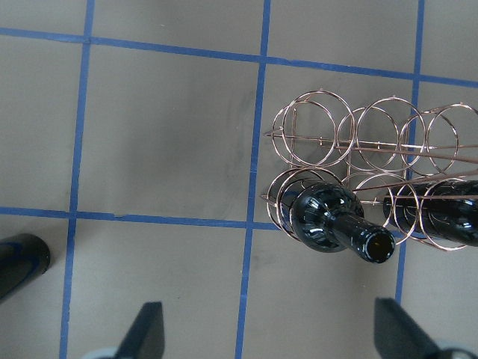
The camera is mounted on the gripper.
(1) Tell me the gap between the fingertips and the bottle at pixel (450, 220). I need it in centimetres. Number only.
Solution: 30.5
